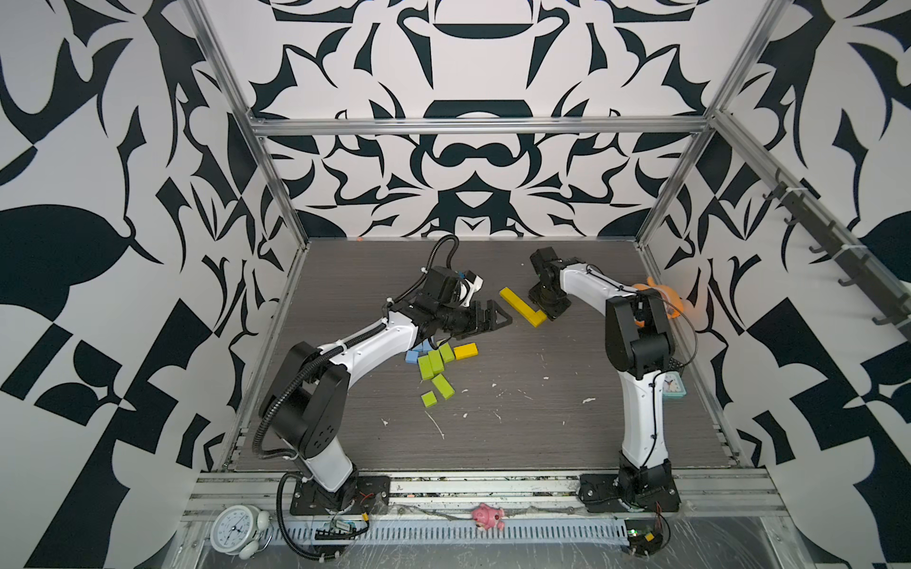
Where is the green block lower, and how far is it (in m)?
(440, 382), 0.902 m
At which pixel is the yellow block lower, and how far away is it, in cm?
(461, 352), 95.7 cm
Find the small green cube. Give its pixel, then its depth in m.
(428, 398), 0.880 m
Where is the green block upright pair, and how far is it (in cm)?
(430, 365), 93.1 cm
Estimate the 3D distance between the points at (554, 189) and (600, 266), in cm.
30.0
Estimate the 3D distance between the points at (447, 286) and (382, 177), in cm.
54.5
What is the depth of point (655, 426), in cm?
63.0
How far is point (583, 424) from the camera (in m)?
0.851
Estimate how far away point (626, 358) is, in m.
0.587
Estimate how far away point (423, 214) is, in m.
1.195
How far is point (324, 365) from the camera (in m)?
0.492
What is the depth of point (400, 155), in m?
1.031
